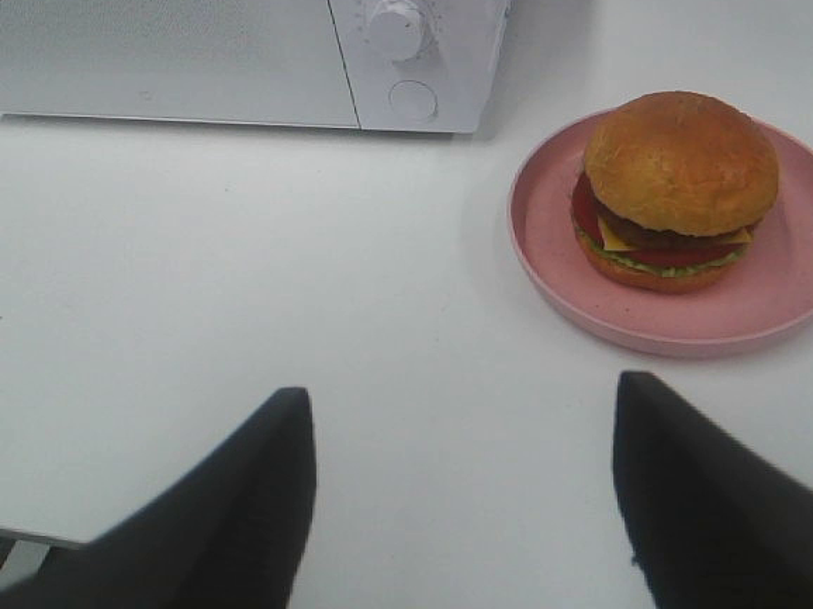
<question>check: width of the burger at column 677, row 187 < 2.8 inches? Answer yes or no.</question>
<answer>no</answer>
